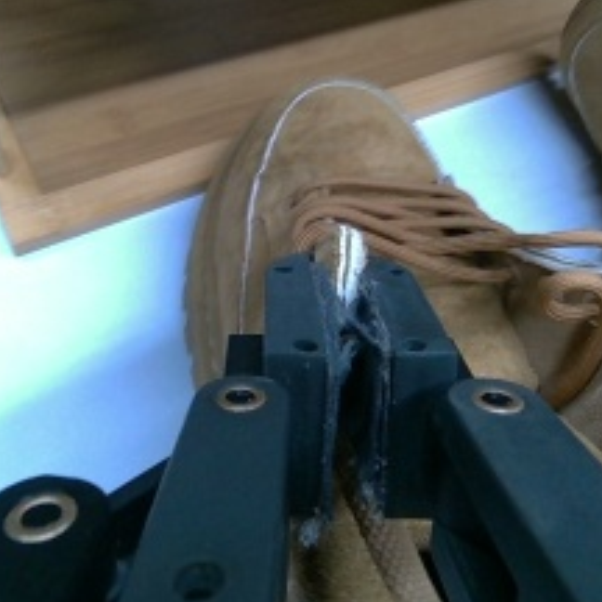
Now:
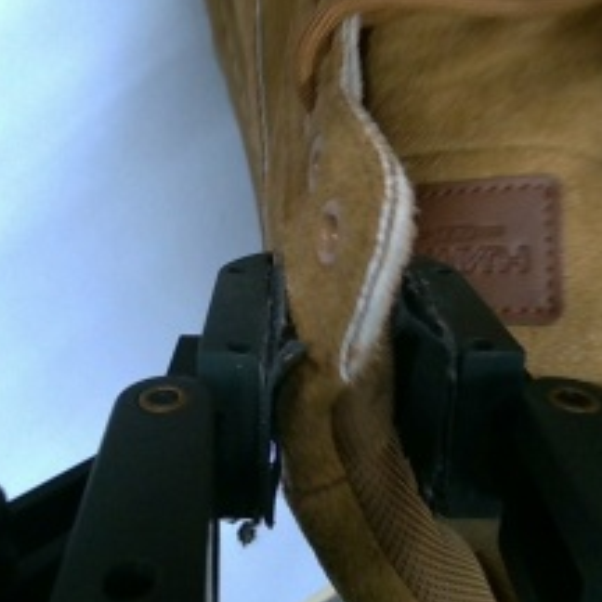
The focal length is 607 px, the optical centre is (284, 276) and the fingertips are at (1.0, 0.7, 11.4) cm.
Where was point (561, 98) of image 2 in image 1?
[475, 341]
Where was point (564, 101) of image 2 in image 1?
[477, 343]
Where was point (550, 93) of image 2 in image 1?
[467, 337]
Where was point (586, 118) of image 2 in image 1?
[495, 356]
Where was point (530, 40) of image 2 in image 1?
[448, 308]
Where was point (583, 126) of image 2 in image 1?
[494, 361]
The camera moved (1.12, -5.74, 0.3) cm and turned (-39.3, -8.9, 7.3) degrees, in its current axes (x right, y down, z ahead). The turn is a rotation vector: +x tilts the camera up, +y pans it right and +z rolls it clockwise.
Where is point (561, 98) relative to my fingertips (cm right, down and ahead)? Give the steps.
In image 1: (475, 341)
Lens distortion: small
Without the rotation = (475, 341) rotated by (39.3, 8.9, -7.3) degrees = (620, -178)
Parallax in y = -178 - 98 = -276 px
Pixels from centre = -178 - 276 = -454 px
Depth = (focal length · move down - pixels from centre · move ahead) / parallax = (607 · (-5.74) - (-454) · 0.3) / (-276) = (-3484.18 - (-136.2)) / (-276) = -3347.98 / (-276) = 12.1 cm
Right of the camera = (x - centre x) · depth / focal length = (561 - 284) · 12.1 / 607 = 5.5 cm
Down from the camera = (y - centre y) · depth / focal length = (98 - 276) · 12.1 / 607 = -3.5 cm
From the fingertips = (right, down, depth) - fingertips = (5.5, -3.5, 12.1) - (1.0, 0.7, 11.4) = (4.5, -4.2, 0.7) cm
Between the fingers? no
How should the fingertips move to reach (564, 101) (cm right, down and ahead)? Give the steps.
In image 1: (477, 343)
Lens distortion: small
Without the rotation = (477, 343) rotated by (39.3, 8.9, -7.3) degrees = (622, -175)
Parallax in y = -175 - 101 = -276 px
Pixels from centre = -175 - 276 = -451 px
Depth = (focal length · move down - pixels from centre · move ahead) / parallax = (607 · (-5.74) - (-451) · 0.3) / (-276) = (-3484.18 - (-135.3)) / (-276) = -3348.88 / (-276) = 12.1 cm
Right of the camera = (x - centre x) · depth / focal length = (564 - 284) · 12.1 / 607 = 5.6 cm
Down from the camera = (y - centre y) · depth / focal length = (101 - 276) · 12.1 / 607 = -3.5 cm
From the fingertips = (right, down, depth) - fingertips = (5.6, -3.5, 12.1) - (1.0, 0.7, 11.4) = (4.6, -4.2, 0.7) cm
Between the fingers? no
